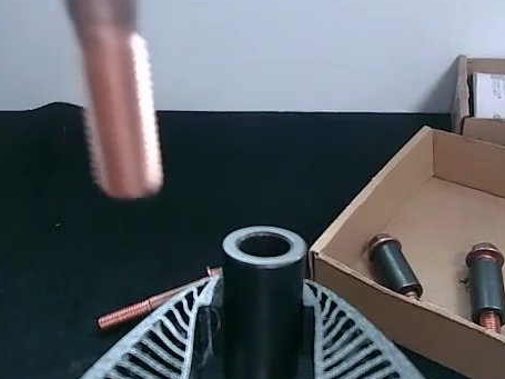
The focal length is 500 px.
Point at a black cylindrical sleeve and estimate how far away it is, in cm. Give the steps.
Pixel: (264, 321)
Endpoints: (223, 309), (303, 309)
Apparent size = 303 - 223 = 80 px
Physical size: about 1.9 cm
Depth = focal length * physical size / apparent size = 500 * 1.9 / 80 = 11.9 cm
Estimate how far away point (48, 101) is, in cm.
51.7
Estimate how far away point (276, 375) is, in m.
0.125
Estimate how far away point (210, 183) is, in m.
0.406
